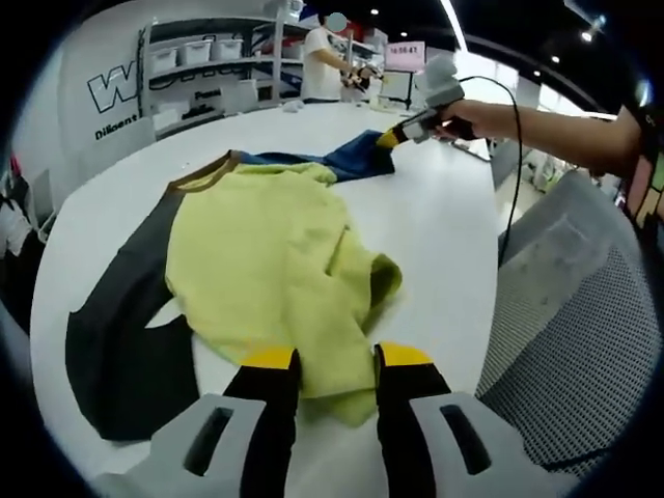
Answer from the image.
Query: Is the garment at (x=270, y=260) in excess of 38 cm from the lens?
(1) Yes (2) No
Result: 2
Query: Estimate depth: pixel (x=189, y=95).
(1) 230.3 cm (2) 322.9 cm (3) 164.2 cm
Result: 3
Query: Pixel (x=478, y=265) closer than pixel (x=248, y=91)?
(1) Yes (2) No
Result: 1
Query: Pixel (x=256, y=92) — depth?
(1) 186.6 cm (2) 98.1 cm
Result: 1
Query: How far does pixel (x=280, y=122) lie from the point of view of this shot?
(1) 68.4 cm (2) 37.9 cm
Result: 1
Query: From the garment at (x=270, y=260), how far is pixel (x=212, y=253)?
(1) 12.4 cm (2) 25.0 cm (3) 50.2 cm (4) 6.2 cm
Result: 4
Query: What's the camera depth reading for pixel (x=212, y=253)?
(1) 10.2 cm (2) 18.9 cm (3) 5.5 cm
Result: 2
Query: I want to know how far pixel (x=189, y=95) is from pixel (x=256, y=92).
(1) 131.7 cm (2) 85.4 cm (3) 312.8 cm (4) 202.9 cm
Result: 2
